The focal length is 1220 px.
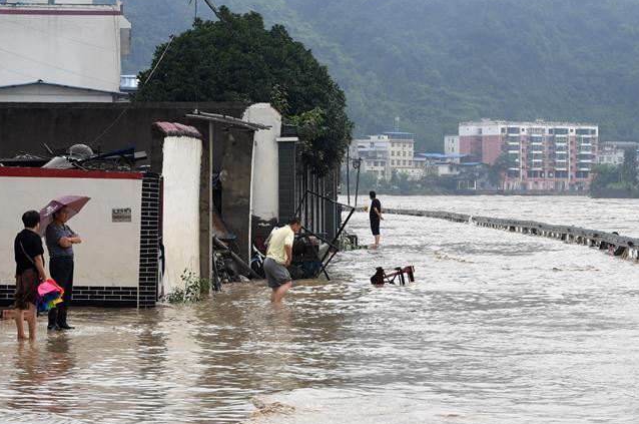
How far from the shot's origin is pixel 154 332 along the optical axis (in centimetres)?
1655

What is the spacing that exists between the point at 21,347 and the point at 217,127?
45.5 ft

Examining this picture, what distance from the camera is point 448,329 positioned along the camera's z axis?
57.0ft

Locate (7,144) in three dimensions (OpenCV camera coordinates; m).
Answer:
(-7.33, -1.58, 29.03)

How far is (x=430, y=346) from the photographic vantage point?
15.3m

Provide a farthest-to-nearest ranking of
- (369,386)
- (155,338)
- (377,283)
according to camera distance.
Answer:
(377,283) → (155,338) → (369,386)

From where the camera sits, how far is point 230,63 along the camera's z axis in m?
51.4

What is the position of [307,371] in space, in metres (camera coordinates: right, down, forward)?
(-0.12, 1.69, 13.03)

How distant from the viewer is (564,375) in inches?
504

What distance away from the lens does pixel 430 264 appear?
33.7 metres

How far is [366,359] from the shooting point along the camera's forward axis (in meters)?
14.1

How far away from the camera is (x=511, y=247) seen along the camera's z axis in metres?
43.5

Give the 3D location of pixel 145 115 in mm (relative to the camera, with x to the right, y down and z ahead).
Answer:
(-3992, -2211, 28249)

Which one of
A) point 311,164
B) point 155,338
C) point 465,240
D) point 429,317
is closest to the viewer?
point 155,338

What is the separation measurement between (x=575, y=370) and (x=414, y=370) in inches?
68.9

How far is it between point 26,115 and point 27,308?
1488cm

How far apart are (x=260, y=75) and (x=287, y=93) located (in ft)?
11.9

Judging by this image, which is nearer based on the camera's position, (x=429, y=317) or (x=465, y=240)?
(x=429, y=317)

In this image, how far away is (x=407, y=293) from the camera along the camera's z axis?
78.3ft

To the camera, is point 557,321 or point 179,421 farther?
point 557,321

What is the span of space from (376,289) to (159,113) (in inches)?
283

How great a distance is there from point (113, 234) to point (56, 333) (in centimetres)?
351
